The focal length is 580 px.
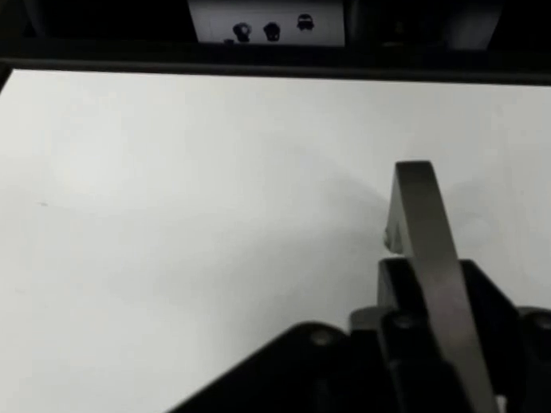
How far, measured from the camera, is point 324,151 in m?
0.225

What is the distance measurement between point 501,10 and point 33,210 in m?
0.206

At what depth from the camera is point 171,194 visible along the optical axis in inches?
8.49

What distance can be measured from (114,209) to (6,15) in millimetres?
132

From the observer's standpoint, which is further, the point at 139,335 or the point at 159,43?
the point at 159,43

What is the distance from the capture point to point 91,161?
229 millimetres

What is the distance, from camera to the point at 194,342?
0.177 metres

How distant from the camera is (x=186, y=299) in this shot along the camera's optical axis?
187mm

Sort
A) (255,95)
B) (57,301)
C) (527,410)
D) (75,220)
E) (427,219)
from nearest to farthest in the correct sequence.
1. (527,410)
2. (427,219)
3. (57,301)
4. (75,220)
5. (255,95)

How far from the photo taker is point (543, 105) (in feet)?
0.766

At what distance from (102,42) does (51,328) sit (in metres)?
0.141

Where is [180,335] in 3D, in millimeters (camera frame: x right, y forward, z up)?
(-29, 179, -39)

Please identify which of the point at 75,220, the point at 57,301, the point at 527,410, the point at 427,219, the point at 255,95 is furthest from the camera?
the point at 255,95

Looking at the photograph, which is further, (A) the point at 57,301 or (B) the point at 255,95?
(B) the point at 255,95

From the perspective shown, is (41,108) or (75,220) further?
(41,108)

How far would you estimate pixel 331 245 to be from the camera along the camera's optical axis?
196mm

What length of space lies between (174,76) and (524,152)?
14.8cm

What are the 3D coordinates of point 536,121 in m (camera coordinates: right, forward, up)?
(0.104, 0.228, 0.034)

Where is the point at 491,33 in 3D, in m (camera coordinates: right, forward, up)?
(0.098, 0.263, 0.079)

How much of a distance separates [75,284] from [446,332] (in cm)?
12.1

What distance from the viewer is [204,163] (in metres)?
0.225

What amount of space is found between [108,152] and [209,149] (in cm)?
3.8

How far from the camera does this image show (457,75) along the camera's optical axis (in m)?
0.245
